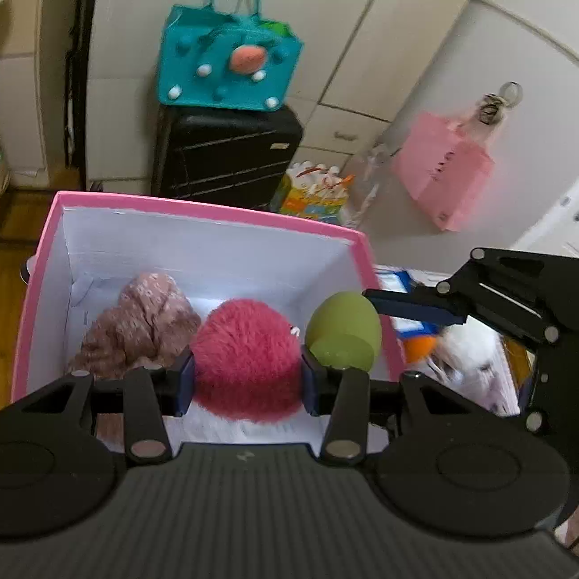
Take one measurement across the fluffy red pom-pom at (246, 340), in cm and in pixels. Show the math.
Real size ≈ 5.3 cm
Opposite edges: (246, 299), (246, 418)
Size in the image = 418 - 299 = 119 px
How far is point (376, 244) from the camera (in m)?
1.192
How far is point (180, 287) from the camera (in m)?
0.251
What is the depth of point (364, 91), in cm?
90.9
